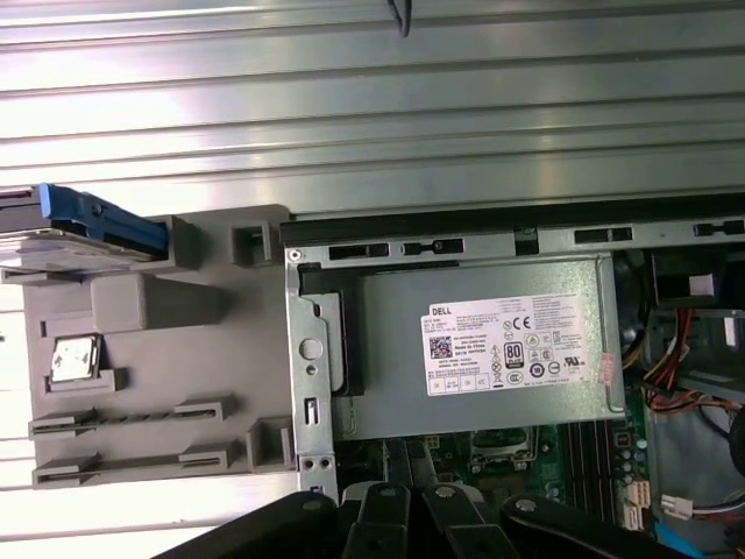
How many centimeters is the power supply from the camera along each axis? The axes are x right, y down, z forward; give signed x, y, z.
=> (5.5, 2.5, 21.6)
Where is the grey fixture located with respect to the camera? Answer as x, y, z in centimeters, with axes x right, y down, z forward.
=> (-16.6, 7.8, 36.4)
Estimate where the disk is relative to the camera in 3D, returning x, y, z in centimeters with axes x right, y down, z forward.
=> (-17.7, -2.1, 25.5)
